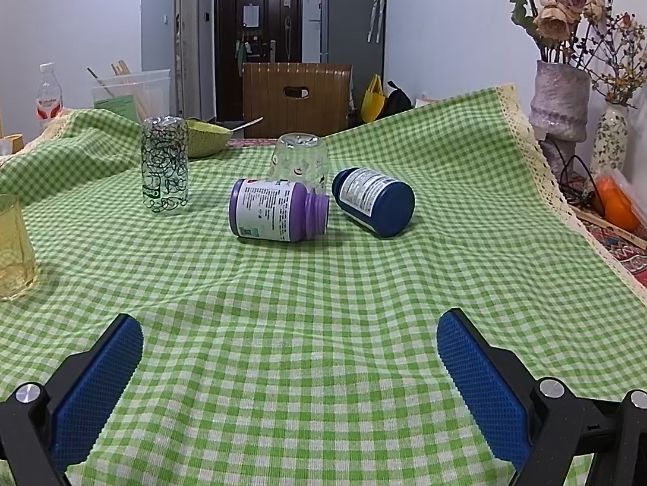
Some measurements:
If the blue bottle near column 380, row 202 were pushed toward the right edge of the photo, would it get horizontally farther from the purple bottle near column 281, row 210?
(A) no
(B) yes
(B) yes
If you subtract the horizontal image position of the purple bottle near column 281, row 210 from that of the blue bottle near column 380, row 202, measured from the left edge, is the result positive?
(A) yes
(B) no
(A) yes
